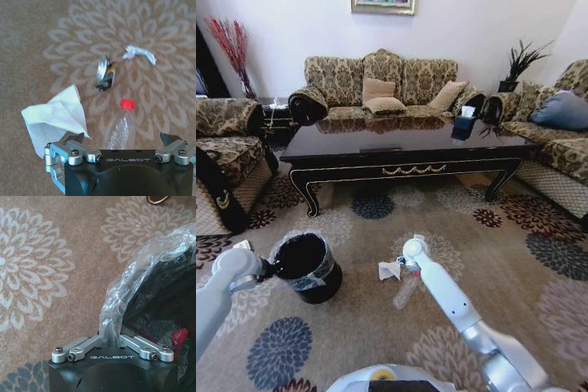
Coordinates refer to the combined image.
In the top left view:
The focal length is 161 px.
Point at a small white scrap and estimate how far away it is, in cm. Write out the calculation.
Location: (139, 52)
Edges: (126, 51), (155, 58)
Size in pixels = sqrt((155 - 126)^2 + (58 - 51)^2) = 30 px
Real size ≈ 7.4 cm
Depth = focal length * real size / size in pixels = 161 * 7.4 / 30 = 39.7 cm
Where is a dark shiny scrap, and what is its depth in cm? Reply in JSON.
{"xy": [105, 72], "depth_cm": 33.3}
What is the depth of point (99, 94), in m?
0.38
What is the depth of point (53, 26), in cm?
41.8
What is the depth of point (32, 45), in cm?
40.2
